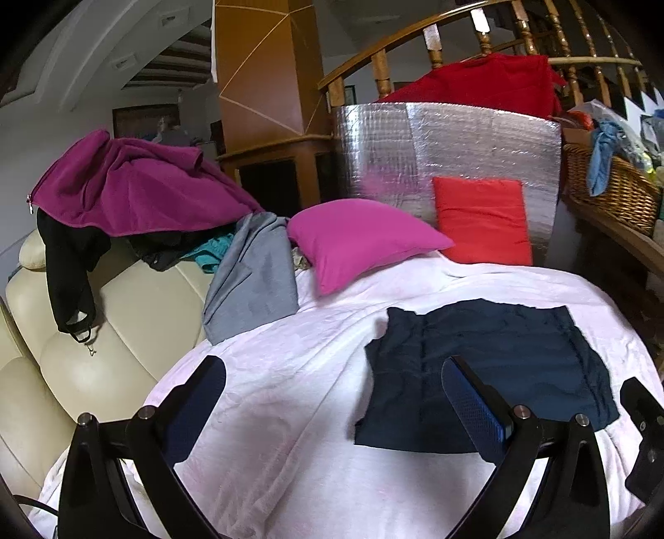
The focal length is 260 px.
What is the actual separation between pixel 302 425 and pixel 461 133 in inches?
42.35

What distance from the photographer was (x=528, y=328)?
0.369 metres

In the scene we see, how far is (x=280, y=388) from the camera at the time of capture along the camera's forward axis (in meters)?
0.428

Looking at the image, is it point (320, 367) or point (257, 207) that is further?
point (257, 207)

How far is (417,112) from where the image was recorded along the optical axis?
79.0 cm

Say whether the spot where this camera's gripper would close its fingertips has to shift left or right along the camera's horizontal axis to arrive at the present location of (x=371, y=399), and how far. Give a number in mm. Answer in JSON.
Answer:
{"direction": "right", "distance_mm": 54}

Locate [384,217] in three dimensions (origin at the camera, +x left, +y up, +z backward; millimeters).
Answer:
(-141, 179, -654)

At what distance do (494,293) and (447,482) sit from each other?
510 mm

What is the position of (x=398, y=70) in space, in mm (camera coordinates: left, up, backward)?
(-1044, 3355, -2835)

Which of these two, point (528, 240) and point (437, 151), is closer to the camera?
point (528, 240)

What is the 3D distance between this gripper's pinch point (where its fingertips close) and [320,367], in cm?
35.3

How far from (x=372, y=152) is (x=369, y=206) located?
15.82 inches

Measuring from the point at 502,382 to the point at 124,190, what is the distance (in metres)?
0.811

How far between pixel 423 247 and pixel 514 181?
0.617 metres

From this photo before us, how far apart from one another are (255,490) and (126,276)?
54.7 cm

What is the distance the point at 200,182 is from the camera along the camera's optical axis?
594 mm

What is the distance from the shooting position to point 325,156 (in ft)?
3.017

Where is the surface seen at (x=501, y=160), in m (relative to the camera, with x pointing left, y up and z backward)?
(-0.686, 0.502, -0.772)

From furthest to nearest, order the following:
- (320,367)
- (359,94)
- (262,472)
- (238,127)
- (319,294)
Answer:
(359,94) > (238,127) > (319,294) > (320,367) > (262,472)

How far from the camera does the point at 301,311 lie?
655 mm

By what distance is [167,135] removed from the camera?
108.69 inches

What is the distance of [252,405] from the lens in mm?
396

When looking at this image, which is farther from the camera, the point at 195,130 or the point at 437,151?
the point at 195,130

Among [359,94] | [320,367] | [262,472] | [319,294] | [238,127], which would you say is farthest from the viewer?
[359,94]

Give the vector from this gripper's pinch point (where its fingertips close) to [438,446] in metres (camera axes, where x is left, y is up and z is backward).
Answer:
(-0.140, -0.178, -0.133)

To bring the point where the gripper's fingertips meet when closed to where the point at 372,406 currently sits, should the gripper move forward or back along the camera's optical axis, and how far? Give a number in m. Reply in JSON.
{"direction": "forward", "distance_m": 0.180}

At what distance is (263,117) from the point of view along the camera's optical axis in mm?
784
